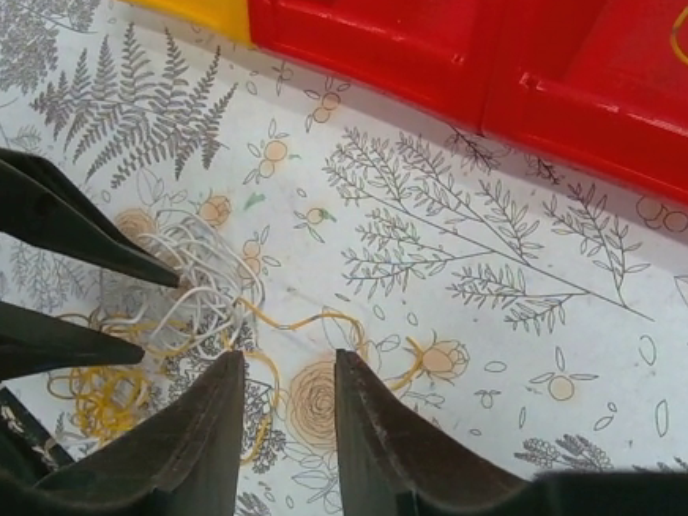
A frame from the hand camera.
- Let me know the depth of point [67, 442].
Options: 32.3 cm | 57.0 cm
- 32.3 cm
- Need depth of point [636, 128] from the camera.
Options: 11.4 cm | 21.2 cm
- 21.2 cm
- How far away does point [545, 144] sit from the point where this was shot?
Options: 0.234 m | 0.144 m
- 0.234 m
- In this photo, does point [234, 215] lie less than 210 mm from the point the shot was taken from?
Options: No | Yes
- No
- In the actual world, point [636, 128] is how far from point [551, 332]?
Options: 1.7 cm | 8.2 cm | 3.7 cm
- 8.2 cm
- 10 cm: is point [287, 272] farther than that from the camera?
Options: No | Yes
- Yes
